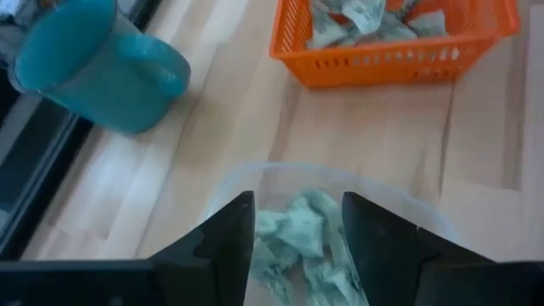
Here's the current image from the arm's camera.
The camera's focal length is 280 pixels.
Q: How far would my fingertips travel in a straight line to get to the basket at x=482, y=20?
A: Looks like 19.0 cm.
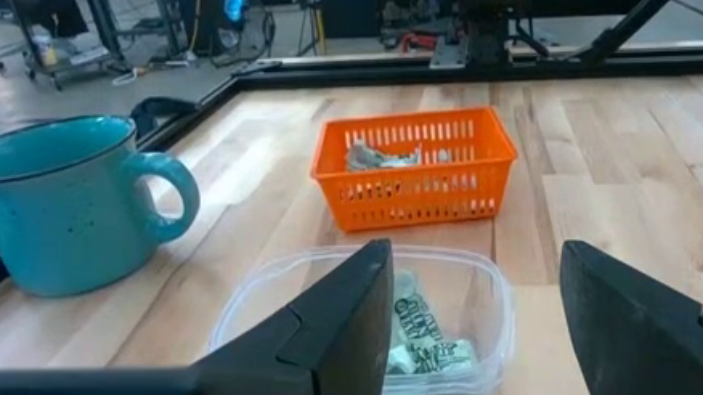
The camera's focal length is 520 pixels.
Q: How far would my fingertips travel in a straight line to get to the container at x=464, y=286?
A: Looks like 21.7 cm.
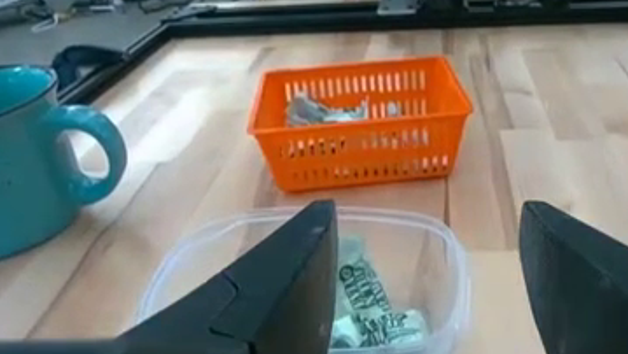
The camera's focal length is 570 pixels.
Q: How far would my fingertips travel in a straight line to get to the orange tray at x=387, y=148?
A: Looks like 28.5 cm.
